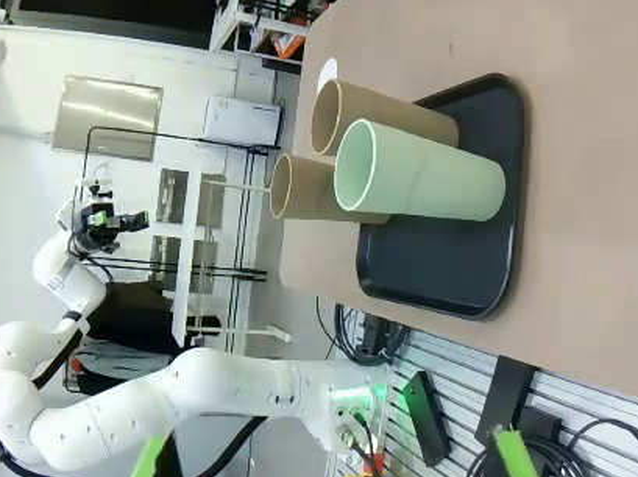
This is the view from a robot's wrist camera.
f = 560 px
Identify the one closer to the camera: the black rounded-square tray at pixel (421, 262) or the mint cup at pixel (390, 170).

the mint cup

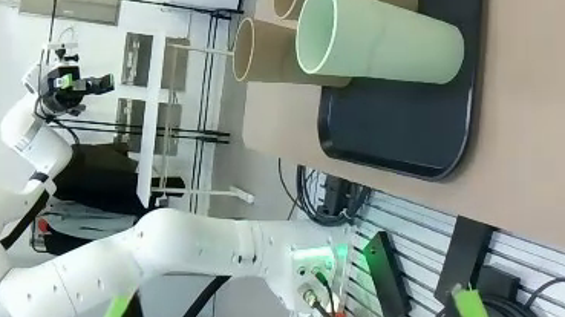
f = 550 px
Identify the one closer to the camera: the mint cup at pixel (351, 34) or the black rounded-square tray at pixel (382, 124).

the mint cup

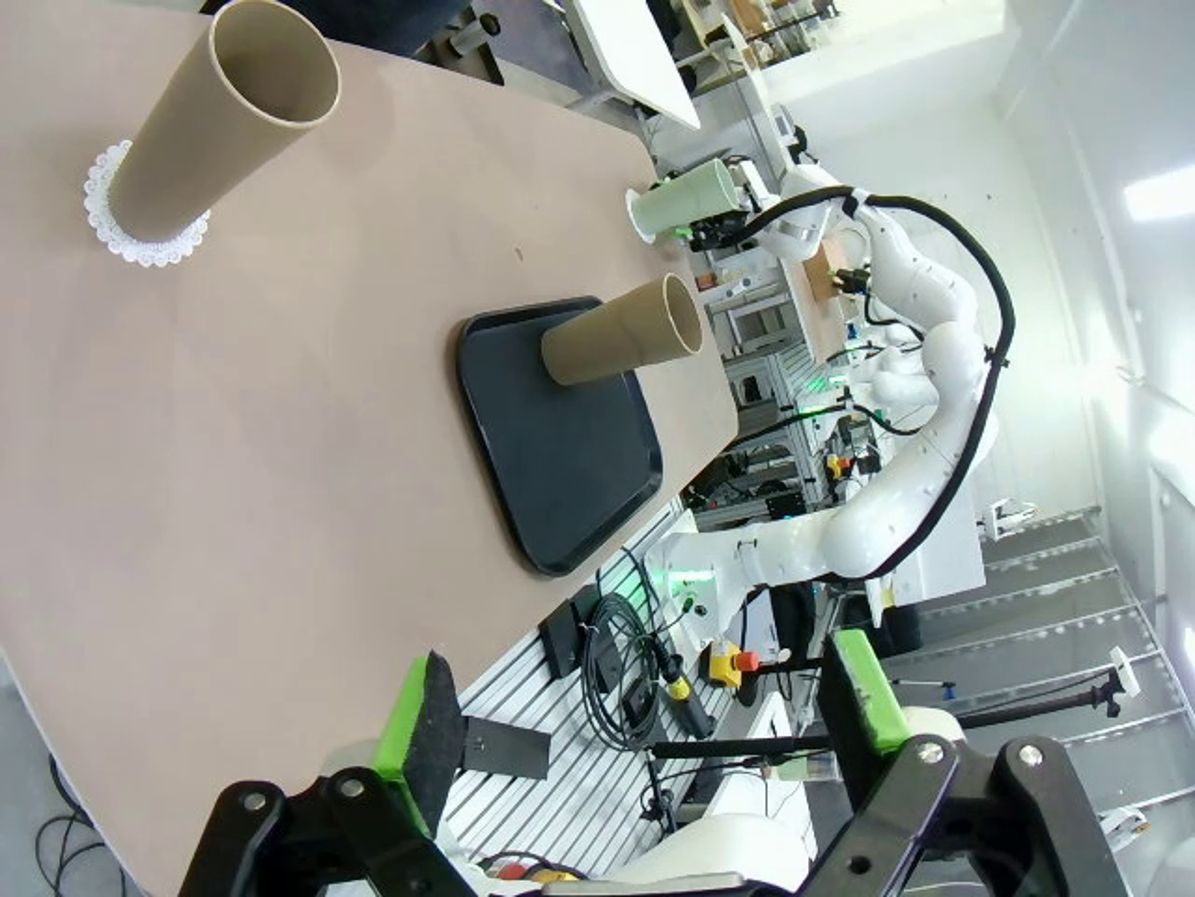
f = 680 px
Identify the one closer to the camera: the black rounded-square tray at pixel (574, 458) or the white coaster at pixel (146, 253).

the white coaster

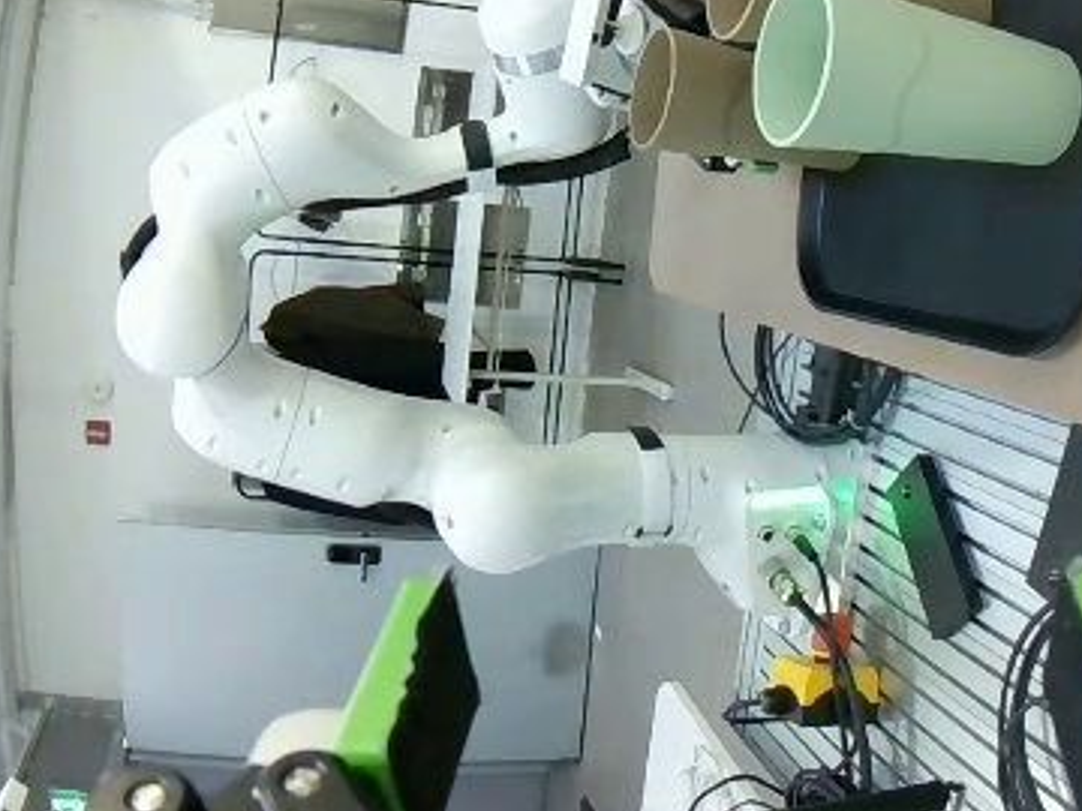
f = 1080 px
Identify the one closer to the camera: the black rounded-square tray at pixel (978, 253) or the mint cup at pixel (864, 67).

the mint cup

